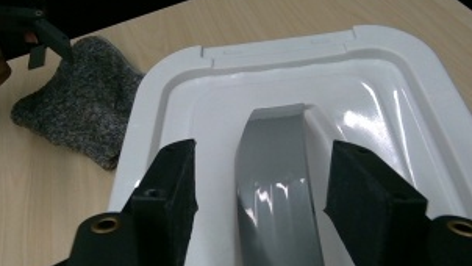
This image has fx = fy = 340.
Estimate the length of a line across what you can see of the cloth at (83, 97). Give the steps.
Real span ~ 12.6 cm
Opposite edges: (60, 145), (110, 44)
Span in pixels = sqrt((110 - 60)**2 + (145 - 44)**2) = 113 px
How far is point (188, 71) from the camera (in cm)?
21.5
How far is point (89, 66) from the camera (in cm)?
36.6
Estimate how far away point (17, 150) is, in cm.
37.1
